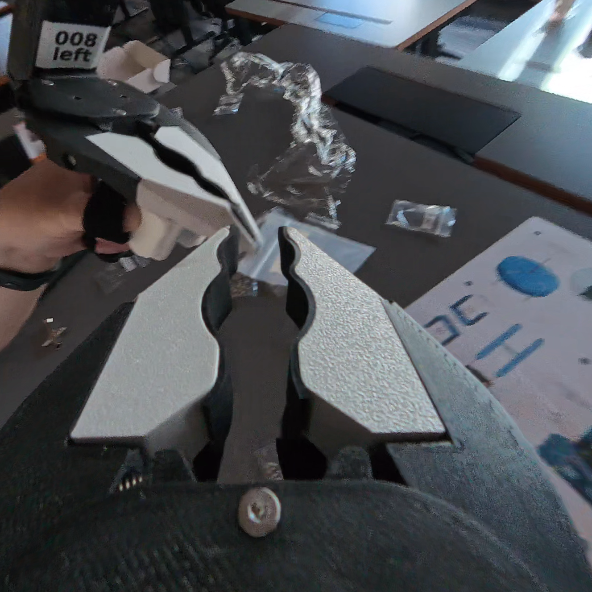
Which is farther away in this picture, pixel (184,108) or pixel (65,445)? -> Pixel (184,108)
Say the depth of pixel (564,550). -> 5.7 cm
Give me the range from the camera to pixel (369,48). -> 59.7 cm
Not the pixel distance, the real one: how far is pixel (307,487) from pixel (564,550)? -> 3.6 cm
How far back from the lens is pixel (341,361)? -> 8.1 cm
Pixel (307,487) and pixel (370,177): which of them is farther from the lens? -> Pixel (370,177)
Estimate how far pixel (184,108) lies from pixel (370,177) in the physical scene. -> 37.4 cm
